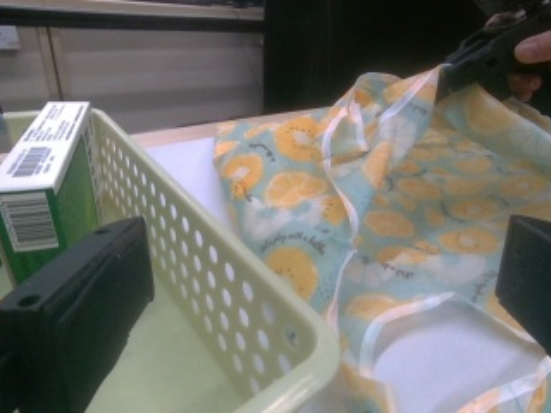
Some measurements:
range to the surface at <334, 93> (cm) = 157
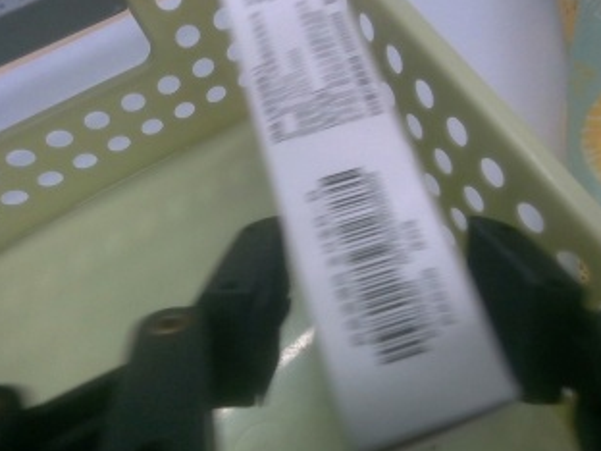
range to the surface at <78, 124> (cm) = 16
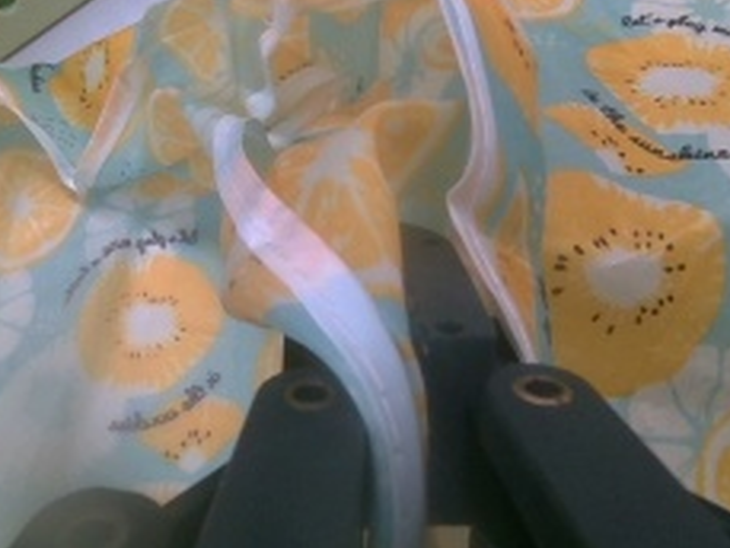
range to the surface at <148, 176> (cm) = 22
